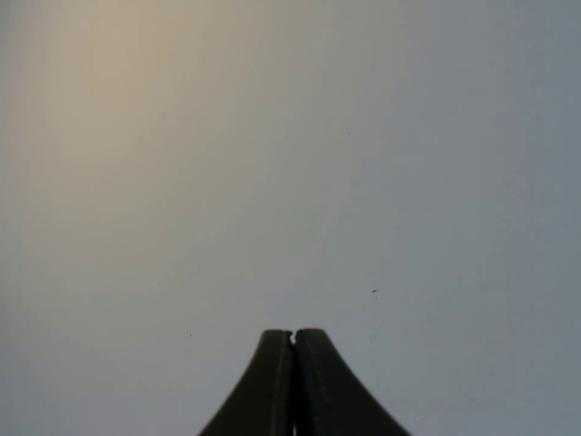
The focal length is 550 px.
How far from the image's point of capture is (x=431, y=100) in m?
0.272

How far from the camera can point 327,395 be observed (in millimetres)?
84

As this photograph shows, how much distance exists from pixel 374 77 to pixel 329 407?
0.228 metres

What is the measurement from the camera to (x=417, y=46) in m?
0.278

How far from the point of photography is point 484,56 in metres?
0.265

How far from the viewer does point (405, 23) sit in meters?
0.281

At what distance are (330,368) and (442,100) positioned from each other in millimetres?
205

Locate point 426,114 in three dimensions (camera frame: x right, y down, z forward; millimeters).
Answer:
(66, -51, 272)

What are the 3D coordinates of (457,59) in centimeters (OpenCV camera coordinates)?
(8.1, -7.7, 27.0)

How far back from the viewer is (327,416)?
80mm

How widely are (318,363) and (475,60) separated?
21.4cm

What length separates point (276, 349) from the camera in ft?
0.339

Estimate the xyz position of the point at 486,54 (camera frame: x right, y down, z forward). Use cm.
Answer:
(9.3, -7.7, 26.4)

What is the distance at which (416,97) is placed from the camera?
27.5 centimetres

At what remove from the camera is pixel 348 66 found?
0.950ft
